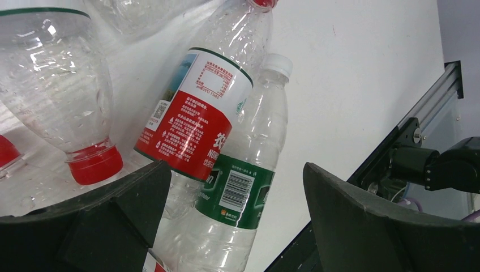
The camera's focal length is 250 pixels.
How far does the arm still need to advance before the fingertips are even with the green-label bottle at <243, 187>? 2.0 centimetres.
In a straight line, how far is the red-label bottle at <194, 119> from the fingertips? 5.2 centimetres.
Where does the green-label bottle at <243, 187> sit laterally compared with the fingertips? Right: 0.5 centimetres.
